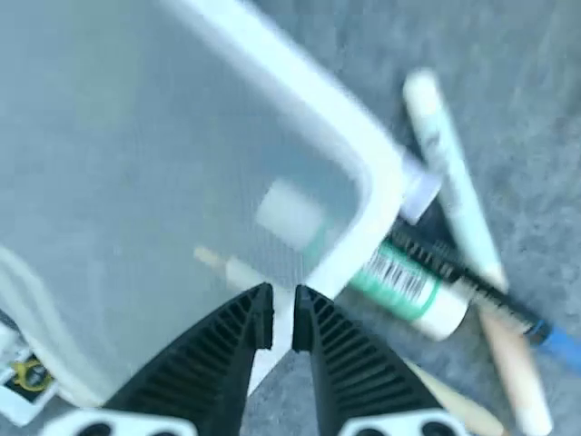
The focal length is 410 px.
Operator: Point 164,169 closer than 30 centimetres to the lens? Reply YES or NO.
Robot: YES
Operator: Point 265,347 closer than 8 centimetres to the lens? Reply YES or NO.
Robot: NO
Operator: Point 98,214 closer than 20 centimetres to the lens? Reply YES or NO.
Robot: YES
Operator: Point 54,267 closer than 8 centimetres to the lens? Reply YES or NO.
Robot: NO
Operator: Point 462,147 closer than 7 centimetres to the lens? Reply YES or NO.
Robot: NO
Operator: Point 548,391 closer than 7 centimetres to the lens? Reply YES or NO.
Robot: NO
